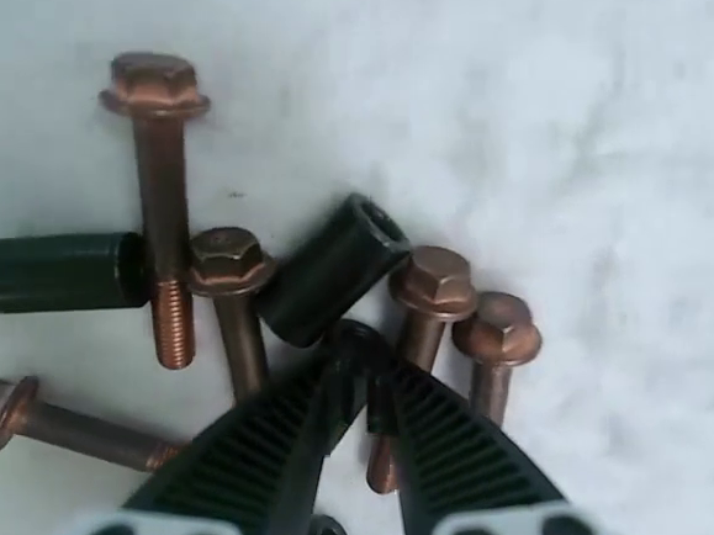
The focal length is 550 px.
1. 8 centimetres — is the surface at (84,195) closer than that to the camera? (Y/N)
N
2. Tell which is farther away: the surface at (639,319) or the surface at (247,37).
the surface at (639,319)
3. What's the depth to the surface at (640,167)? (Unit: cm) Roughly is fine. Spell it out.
twelve centimetres
